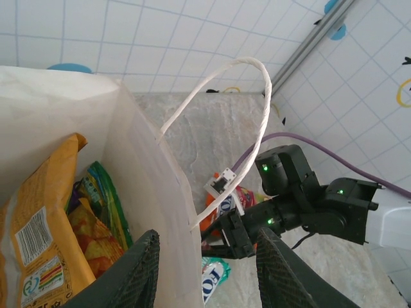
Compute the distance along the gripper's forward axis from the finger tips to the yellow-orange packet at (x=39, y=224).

Approx. 8.4 centimetres

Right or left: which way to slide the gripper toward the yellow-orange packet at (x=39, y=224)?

Left

